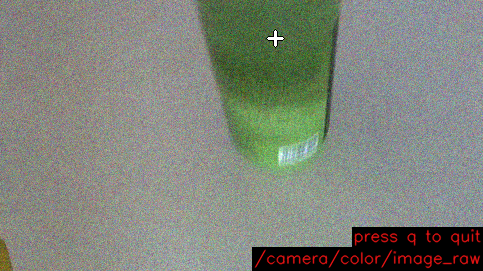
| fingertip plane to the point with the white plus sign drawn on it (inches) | 2 |
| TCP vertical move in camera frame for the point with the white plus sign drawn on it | up |
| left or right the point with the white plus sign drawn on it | right |
